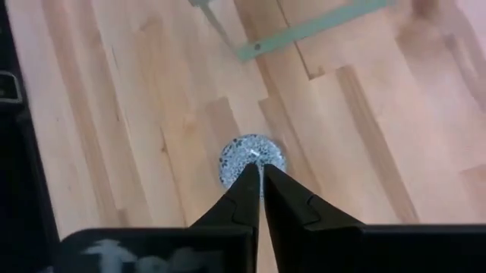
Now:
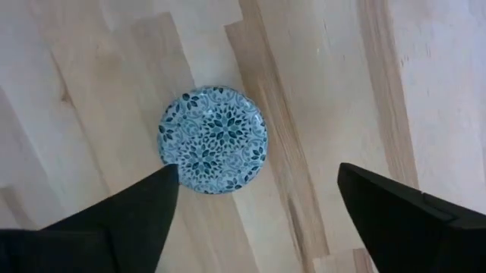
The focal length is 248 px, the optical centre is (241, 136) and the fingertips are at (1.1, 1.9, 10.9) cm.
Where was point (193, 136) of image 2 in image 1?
[239, 163]
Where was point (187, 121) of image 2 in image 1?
[236, 154]
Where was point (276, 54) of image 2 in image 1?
[291, 115]
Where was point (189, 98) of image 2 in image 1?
[237, 141]
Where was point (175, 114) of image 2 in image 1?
[228, 151]
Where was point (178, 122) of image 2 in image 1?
[230, 155]
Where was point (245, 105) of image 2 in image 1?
[269, 143]
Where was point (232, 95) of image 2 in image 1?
[261, 138]
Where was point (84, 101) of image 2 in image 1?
[175, 151]
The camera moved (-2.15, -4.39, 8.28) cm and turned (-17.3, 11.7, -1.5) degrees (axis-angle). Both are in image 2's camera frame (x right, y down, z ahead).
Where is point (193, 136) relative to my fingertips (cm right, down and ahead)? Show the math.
In image 1: (239, 163)
Lens distortion: small
Corrected for the turn = (239, 163) rotated by (17.3, -11.7, 1.5) degrees = (187, 86)
Disparity in y = 86 - 136 = -50 px
Pixels from centre = 86 - 136 = -50 px
Depth = (focal length · move down - pixels from centre · move ahead) / disparity = (248 · (-4.39) - (-50) · 8.28) / (-50) = (-1088.72 - (-414)) / (-50) = -674.72 / (-50) = 13.5 cm
Right of the camera = (x - centre x) · depth / focal length = (193 - 241) · 13.5 / 248 = -2.6 cm
Down from the camera = (y - centre y) · depth / focal length = (136 - 136) · 13.5 / 248 = 0.0 cm
Offset = (right, down, depth) - fingertips = (-2.6, 0.0, 13.5) - (1.1, 1.9, 10.9) = (-3.7, -1.9, 2.6) cm
If I closed now, would that point be between the fingertips? no
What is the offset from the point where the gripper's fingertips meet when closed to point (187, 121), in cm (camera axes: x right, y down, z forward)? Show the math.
In image 1: (236, 154)
Lens distortion: small
Corrected for the turn = (236, 154) rotated by (17.3, -11.7, 1.5) degrees = (184, 76)
Disparity in y = 76 - 121 = -45 px
Pixels from centre = 76 - 136 = -60 px
Depth = (focal length · move down - pixels from centre · move ahead) / disparity = (248 · (-4.39) - (-60) · 8.28) / (-45) = (-1088.72 - (-496.8)) / (-45) = -591.92 / (-45) = 13.2 cm
Right of the camera = (x - centre x) · depth / focal length = (187 - 241) · 13.2 / 248 = -2.9 cm
Down from the camera = (y - centre y) · depth / focal length = (121 - 136) · 13.2 / 248 = -0.8 cm
Offset = (right, down, depth) - fingertips = (-2.9, -0.8, 13.2) - (1.1, 1.9, 10.9) = (-4.0, -2.7, 2.3) cm
If I closed now, would that point be between the fingertips? no
